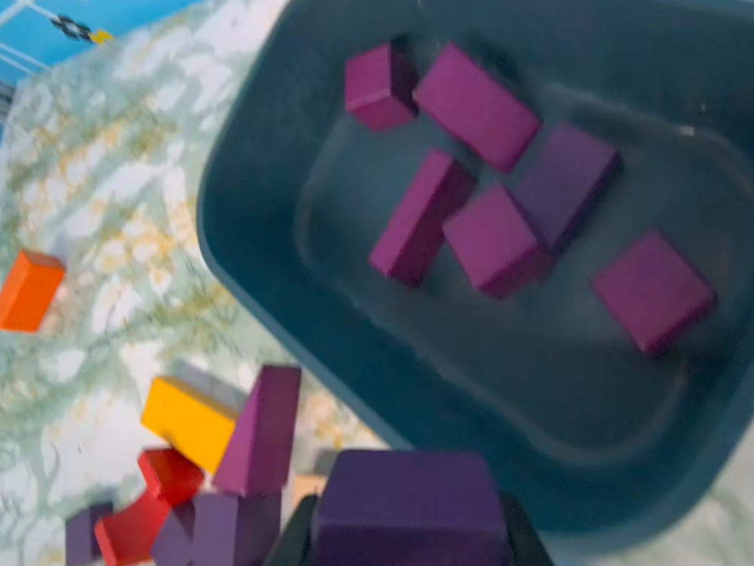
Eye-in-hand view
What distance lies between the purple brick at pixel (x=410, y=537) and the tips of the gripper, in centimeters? 2.4cm
